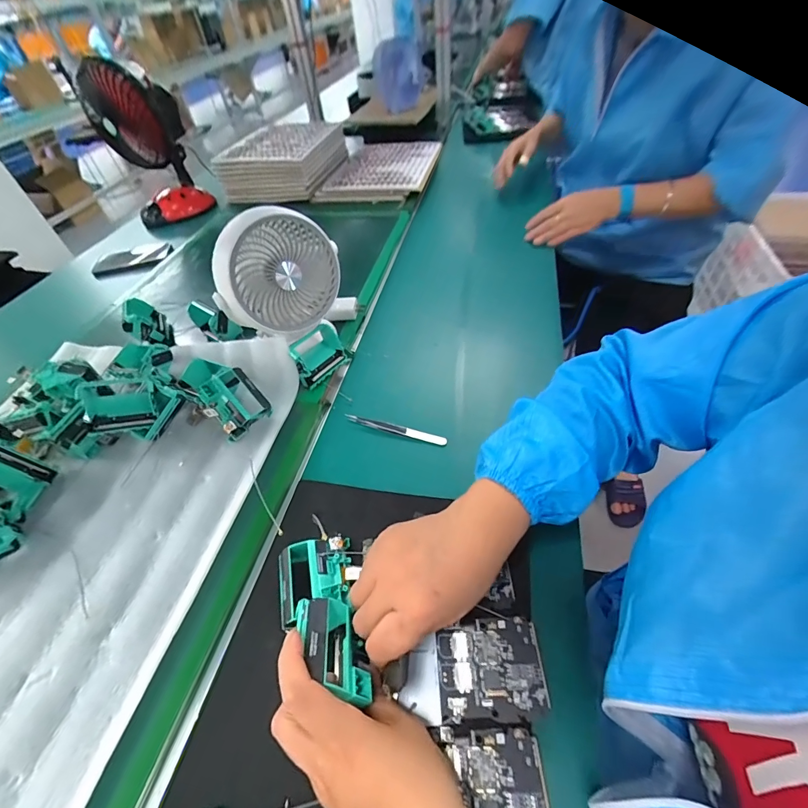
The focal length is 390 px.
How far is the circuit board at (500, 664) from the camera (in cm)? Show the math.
Opposite edges: (438, 672), (544, 672)
Real span ~ 8.1 cm
Span in the image = 544 - 438 = 106 px
Depth = focal length * real span / span in the image = 390 * 8.1 / 106 = 29.8 cm
